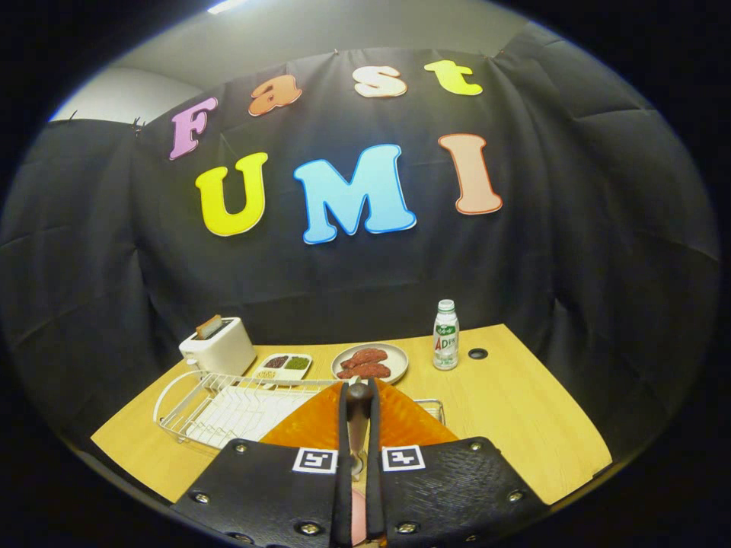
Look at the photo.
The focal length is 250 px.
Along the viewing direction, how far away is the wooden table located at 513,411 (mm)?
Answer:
327 millimetres.
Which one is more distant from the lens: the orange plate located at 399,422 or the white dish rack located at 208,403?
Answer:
The white dish rack.
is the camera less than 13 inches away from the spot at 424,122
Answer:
Nope.
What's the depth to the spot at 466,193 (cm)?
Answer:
63.1 centimetres.
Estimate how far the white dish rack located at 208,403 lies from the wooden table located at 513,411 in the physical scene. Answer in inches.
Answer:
26.7 inches.
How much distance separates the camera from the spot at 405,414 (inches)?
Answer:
3.7 inches.
